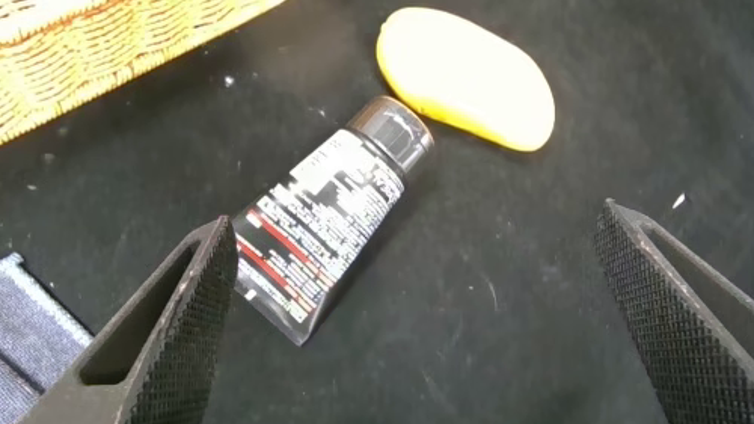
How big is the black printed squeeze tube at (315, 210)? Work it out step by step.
Real span: about 13.0 cm
Edge pixels: (254, 305), (389, 98)
Span in pixels = sqrt((389 - 254)^2 + (305 - 98)^2) = 247 px
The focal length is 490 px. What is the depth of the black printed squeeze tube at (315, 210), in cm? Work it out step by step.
Distance = focal length * real span / span in pixels = 490 * 13.0 / 247 = 25.8 cm
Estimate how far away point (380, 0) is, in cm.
33.1
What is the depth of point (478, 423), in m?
0.264
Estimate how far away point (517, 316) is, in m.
0.289
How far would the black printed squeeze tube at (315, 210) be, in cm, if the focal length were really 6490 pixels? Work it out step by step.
Distance = focal length * real span / span in pixels = 6490 * 13.0 / 247 = 341.6 cm
